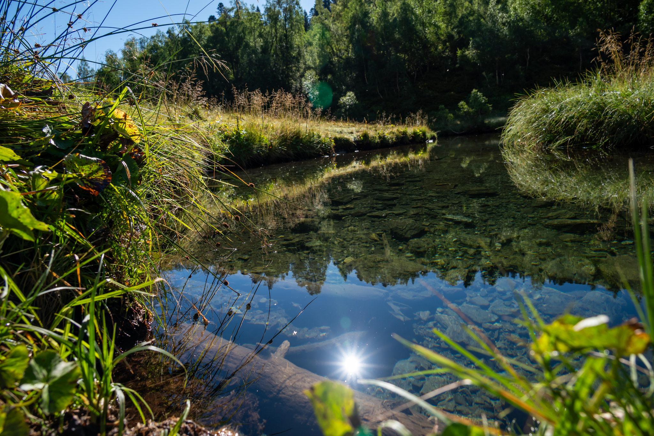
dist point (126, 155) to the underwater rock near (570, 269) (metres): 2.23
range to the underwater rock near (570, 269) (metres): 2.16
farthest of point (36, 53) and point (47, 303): point (36, 53)
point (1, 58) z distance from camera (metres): 1.74
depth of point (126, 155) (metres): 1.70
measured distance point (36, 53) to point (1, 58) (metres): 0.13
